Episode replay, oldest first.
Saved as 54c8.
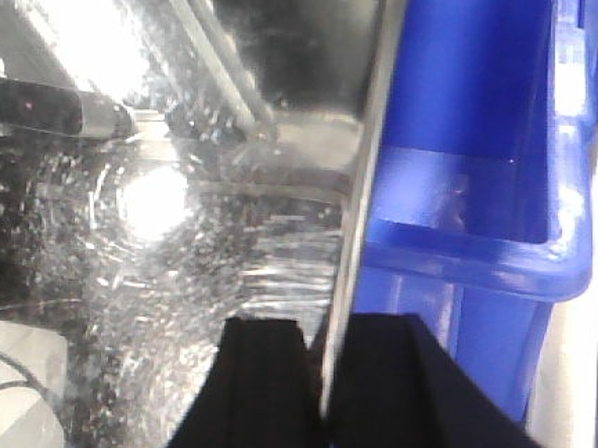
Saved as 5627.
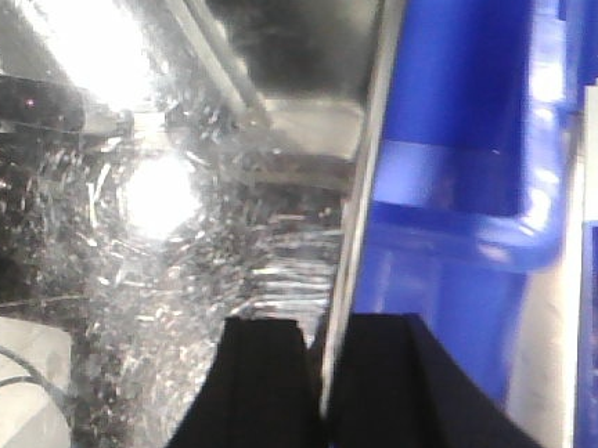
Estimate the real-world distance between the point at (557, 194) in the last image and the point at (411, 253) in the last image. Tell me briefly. About 0.070 metres, straight-line.
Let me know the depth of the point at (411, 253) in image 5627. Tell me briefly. Roughly 0.309 metres.
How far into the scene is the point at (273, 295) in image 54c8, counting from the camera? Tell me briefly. Around 0.183 metres.
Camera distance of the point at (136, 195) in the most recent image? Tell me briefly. 0.213 metres or so.
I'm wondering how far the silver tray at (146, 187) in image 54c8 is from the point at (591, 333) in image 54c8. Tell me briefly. 0.311 metres or so.
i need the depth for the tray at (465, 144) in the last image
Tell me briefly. Its depth is about 0.655 metres.
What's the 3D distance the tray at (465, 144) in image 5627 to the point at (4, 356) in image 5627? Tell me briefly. 0.513 metres
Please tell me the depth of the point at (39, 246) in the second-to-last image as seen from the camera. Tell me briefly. Approximately 0.242 metres.
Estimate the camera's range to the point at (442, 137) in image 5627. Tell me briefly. About 0.663 metres from the camera.
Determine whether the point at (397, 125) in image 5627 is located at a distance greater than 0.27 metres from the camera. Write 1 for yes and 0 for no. 1
